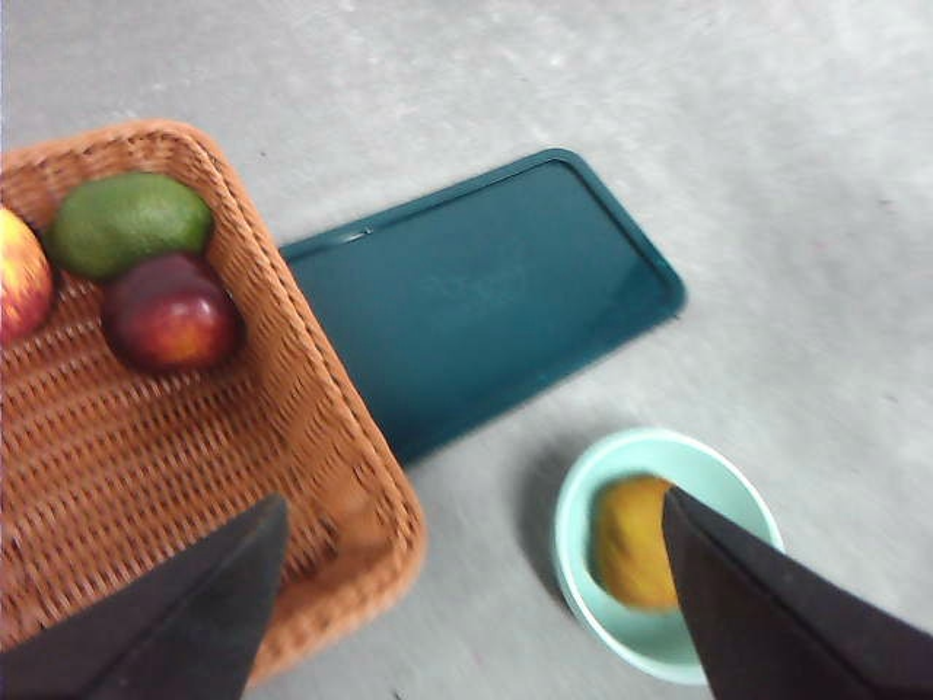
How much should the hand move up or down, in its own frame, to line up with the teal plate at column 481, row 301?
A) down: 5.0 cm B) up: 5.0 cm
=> A)
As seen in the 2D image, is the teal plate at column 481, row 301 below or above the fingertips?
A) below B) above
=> B)
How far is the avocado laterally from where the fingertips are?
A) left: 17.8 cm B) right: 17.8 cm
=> A)
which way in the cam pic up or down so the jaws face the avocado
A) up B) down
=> A)
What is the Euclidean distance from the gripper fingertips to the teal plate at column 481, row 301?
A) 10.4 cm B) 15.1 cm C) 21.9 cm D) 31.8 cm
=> D)
